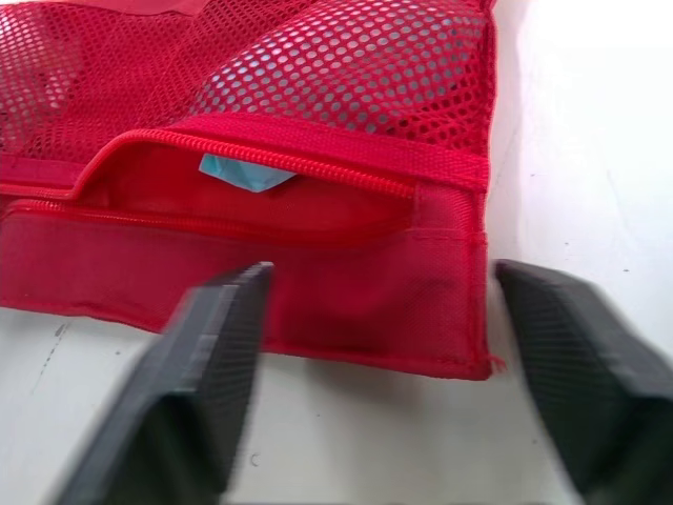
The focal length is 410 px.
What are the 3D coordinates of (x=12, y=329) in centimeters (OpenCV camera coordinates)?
(-11.0, 2.6, 13.5)

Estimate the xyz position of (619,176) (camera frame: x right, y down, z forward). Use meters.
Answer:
(0.080, -0.021, 0.115)

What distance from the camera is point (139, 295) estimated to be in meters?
0.122

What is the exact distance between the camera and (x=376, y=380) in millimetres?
103

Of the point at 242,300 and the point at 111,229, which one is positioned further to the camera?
the point at 111,229

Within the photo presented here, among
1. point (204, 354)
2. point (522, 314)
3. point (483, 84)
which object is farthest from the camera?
point (483, 84)

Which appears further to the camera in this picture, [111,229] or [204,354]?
[111,229]

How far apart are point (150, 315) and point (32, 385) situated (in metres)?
0.045

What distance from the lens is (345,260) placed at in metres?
0.108

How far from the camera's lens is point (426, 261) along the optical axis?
3.79 inches

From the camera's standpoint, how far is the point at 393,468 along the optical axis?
0.094 meters

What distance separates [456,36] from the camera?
0.121m

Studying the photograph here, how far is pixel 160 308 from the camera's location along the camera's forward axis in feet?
0.392

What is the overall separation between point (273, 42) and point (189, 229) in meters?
0.063

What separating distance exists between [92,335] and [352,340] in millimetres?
86

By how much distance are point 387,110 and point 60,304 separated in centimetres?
11.9

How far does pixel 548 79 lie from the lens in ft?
0.436

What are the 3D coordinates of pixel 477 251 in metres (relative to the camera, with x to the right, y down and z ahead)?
(0.032, 0.000, 0.095)

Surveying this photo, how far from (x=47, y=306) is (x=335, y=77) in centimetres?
11.7

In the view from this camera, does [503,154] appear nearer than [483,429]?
No

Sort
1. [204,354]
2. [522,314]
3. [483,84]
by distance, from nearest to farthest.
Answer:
[204,354] → [522,314] → [483,84]

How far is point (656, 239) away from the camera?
0.346 ft

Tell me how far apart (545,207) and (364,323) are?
0.208 ft
